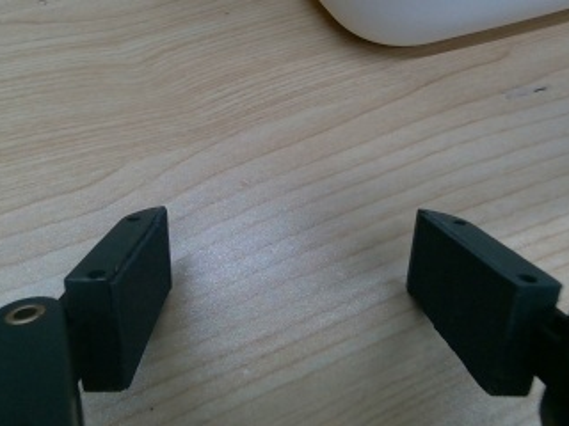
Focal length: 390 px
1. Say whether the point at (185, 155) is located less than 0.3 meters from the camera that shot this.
yes
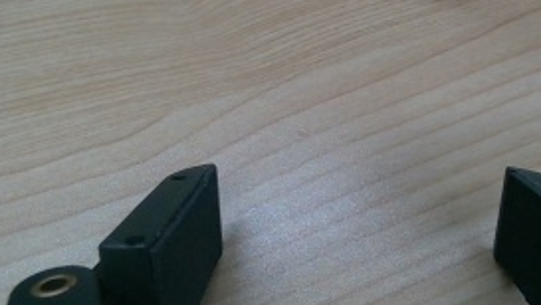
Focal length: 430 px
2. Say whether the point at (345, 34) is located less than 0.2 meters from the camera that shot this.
yes
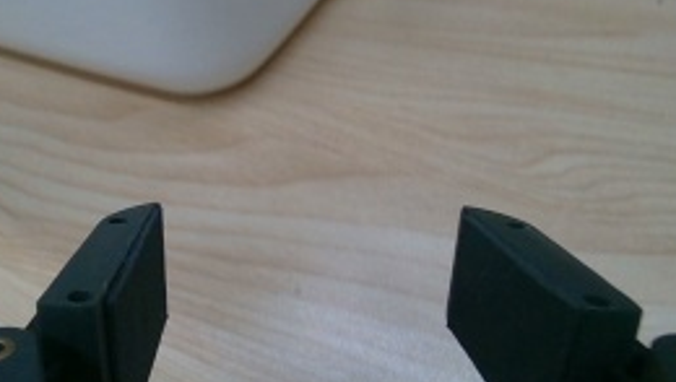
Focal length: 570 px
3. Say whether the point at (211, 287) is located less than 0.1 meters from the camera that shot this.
no
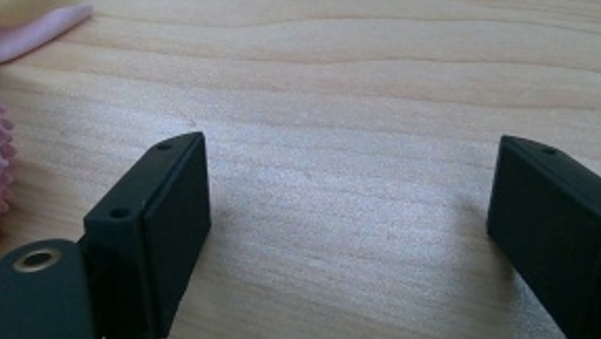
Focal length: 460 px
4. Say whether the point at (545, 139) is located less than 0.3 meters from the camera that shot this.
yes
